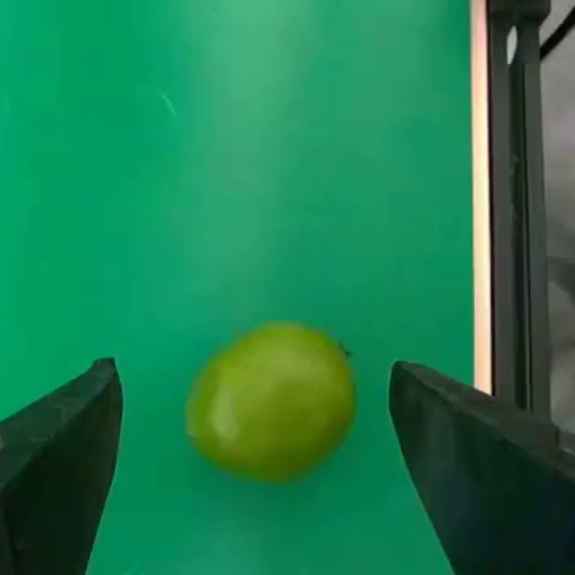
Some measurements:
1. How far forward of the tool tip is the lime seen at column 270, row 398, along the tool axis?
22 mm
